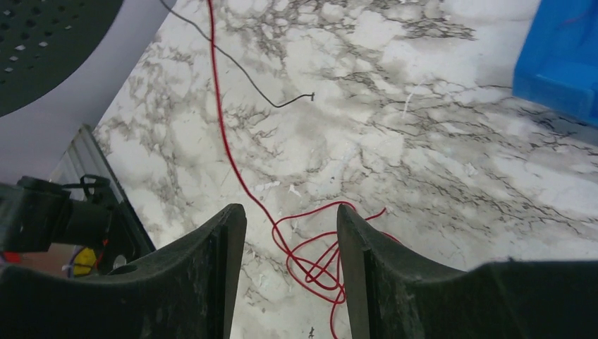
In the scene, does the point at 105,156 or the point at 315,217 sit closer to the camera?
the point at 315,217

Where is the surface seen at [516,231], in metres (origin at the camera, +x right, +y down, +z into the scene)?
(0.145, 0.040, 0.204)

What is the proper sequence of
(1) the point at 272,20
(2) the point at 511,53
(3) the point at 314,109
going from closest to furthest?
(2) the point at 511,53 < (3) the point at 314,109 < (1) the point at 272,20

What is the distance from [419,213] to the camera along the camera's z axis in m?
0.240

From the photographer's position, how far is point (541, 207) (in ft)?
0.660

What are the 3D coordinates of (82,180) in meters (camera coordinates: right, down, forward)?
(-0.348, 0.014, 0.484)

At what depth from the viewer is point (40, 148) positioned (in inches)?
23.94

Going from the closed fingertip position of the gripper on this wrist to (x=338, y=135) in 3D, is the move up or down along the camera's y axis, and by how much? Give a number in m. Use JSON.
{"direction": "up", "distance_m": 0.054}

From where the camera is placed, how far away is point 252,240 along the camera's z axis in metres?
0.317

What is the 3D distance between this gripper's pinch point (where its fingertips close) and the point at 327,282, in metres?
0.139

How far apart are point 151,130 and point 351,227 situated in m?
0.470

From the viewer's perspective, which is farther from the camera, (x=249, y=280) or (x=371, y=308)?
(x=249, y=280)

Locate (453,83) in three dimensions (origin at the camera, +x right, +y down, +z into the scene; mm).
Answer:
(129, -74, 257)

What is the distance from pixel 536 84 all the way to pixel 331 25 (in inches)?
9.12

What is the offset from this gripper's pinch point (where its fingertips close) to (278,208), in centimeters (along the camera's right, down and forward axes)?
(-1.7, 1.9, 16.3)

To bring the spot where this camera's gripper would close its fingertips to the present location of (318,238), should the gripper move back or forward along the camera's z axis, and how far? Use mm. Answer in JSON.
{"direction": "forward", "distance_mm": 130}

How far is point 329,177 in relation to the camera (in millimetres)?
292

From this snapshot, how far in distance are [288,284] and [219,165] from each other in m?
0.172

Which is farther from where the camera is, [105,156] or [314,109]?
[105,156]

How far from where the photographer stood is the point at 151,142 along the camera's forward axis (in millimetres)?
478

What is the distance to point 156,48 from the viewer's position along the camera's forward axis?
22.48 inches

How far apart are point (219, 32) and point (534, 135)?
0.431 m

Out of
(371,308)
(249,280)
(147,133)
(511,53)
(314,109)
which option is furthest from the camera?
(147,133)

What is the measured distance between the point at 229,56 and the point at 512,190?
382 millimetres

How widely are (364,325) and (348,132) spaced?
0.749 feet

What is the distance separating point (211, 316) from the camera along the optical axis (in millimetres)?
96

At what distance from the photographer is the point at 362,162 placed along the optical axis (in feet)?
0.915
